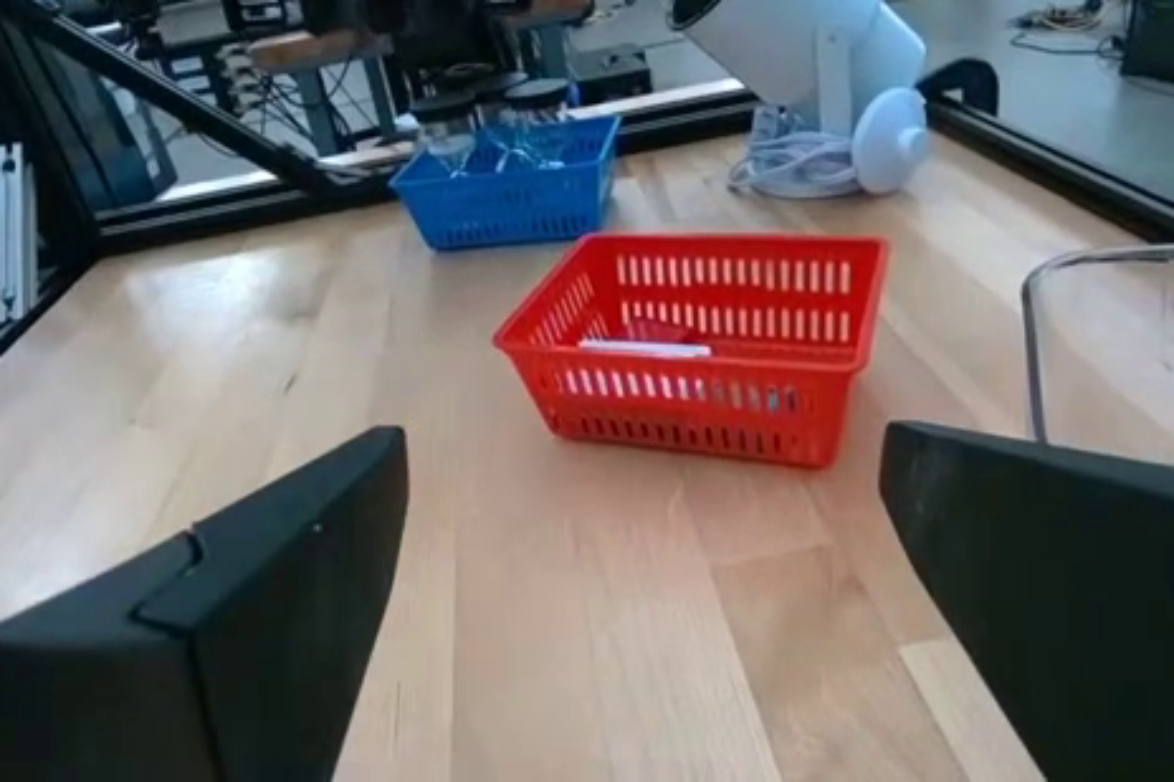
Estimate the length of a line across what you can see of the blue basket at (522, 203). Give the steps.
True span: about 14.7 cm
Edge pixels: (403, 204), (611, 174)
Apparent span = sqrt((611 - 403)^2 + (204 - 174)^2) = 210 px
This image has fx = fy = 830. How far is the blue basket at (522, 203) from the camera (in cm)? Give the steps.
Distance = focal length * true span / apparent span = 830 * 14.7 / 210 = 58.1 cm
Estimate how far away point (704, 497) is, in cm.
33.0
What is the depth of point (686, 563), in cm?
30.1
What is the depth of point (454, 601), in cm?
30.3
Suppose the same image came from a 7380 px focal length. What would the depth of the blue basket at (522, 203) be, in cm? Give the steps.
Distance = focal length * true span / apparent span = 7380 * 14.7 / 210 = 516.6 cm
